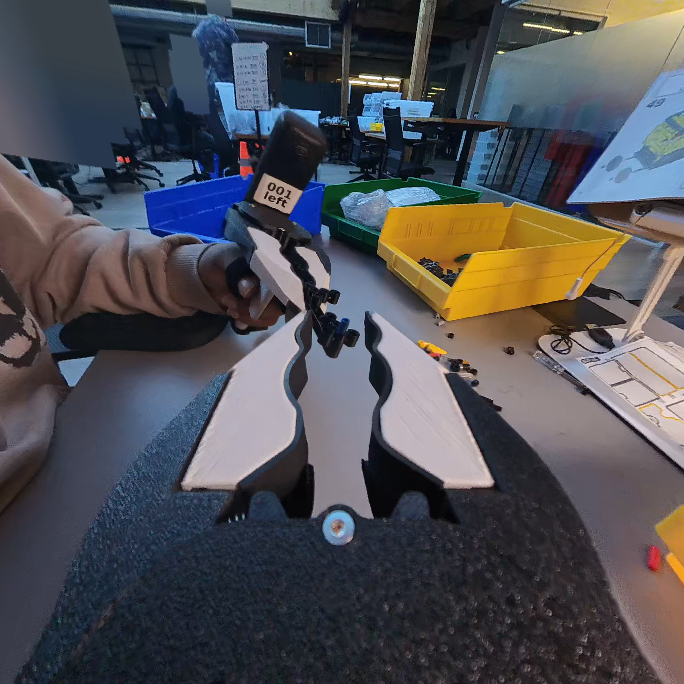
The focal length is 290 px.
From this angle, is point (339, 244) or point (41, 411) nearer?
point (41, 411)

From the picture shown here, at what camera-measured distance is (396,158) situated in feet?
10.584

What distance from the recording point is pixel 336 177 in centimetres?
466.4

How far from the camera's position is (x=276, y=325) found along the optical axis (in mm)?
373

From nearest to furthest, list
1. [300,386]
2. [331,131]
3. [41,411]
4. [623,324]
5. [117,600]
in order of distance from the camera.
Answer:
1. [117,600]
2. [300,386]
3. [41,411]
4. [623,324]
5. [331,131]

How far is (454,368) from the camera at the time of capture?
312mm

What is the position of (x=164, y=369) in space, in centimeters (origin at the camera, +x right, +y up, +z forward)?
(-18.6, -2.9, 30.1)

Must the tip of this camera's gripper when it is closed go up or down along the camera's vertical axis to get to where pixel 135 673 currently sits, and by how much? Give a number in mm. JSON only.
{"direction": "down", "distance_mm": 57}

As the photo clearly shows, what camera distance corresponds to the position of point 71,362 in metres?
0.322

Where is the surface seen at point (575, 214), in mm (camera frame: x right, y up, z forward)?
(3244, 1772, 3981)

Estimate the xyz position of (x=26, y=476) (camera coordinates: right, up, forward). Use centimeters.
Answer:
(-22.3, -9.5, 20.3)

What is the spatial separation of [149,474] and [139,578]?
0.023m

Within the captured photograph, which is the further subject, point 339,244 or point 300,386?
point 339,244

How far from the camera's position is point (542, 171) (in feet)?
14.224

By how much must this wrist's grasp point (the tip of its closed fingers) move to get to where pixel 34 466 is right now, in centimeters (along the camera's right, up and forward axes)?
(-22.3, -10.5, 5.5)

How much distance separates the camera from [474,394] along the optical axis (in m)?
0.086

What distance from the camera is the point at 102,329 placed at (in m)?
0.321

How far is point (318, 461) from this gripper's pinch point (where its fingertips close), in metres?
0.135

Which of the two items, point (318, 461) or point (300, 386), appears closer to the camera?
point (300, 386)

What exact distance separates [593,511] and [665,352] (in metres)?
0.243

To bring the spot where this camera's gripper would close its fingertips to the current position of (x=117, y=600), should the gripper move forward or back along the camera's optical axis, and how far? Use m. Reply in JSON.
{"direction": "back", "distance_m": 0.107}

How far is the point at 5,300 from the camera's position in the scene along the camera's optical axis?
0.800 feet

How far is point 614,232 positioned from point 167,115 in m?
5.100

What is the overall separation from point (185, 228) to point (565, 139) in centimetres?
542.6

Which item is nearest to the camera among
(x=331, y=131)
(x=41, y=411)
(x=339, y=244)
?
(x=41, y=411)

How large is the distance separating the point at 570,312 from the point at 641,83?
184.54 inches

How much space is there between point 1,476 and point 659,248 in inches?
178.74
